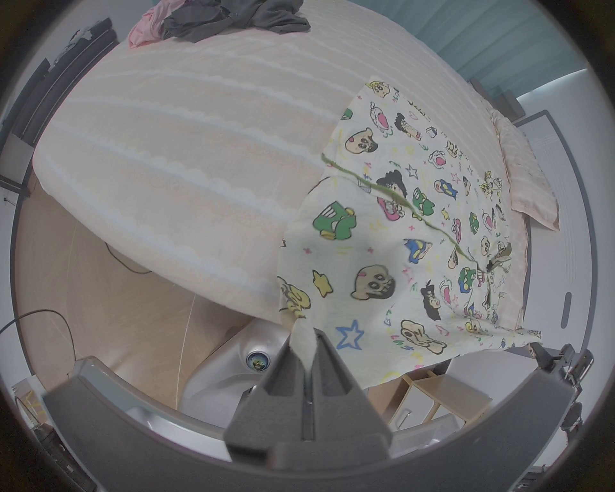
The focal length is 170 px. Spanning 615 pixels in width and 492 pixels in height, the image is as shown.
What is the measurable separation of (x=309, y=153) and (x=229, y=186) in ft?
0.33

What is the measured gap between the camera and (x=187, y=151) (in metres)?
0.15

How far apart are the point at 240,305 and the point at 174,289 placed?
54.3 cm

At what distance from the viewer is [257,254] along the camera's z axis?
16.1 cm

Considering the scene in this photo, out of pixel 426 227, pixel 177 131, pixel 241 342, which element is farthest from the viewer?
pixel 241 342

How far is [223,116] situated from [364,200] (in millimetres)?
203

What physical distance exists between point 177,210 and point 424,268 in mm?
310

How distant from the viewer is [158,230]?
14.0cm

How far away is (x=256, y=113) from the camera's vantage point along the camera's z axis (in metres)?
0.17

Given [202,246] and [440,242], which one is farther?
[440,242]

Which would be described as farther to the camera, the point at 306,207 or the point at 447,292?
the point at 447,292

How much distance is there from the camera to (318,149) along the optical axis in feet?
0.60

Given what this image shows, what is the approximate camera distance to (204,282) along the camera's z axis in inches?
6.12

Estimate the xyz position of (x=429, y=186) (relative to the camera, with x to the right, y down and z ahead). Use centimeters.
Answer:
(20.0, -9.8, 22.3)

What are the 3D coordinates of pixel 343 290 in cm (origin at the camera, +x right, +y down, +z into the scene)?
(3.9, 4.6, 16.9)

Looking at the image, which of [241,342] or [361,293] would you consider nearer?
[361,293]

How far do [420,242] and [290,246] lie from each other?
0.17m

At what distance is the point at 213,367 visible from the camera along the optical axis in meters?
0.30

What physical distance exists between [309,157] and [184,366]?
82.4 cm

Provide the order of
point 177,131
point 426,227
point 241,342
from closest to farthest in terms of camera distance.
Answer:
1. point 177,131
2. point 426,227
3. point 241,342

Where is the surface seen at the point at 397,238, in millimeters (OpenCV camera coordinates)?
(111, -9, 188)

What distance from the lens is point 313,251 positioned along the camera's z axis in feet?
0.55

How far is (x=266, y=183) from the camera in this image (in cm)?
16.7
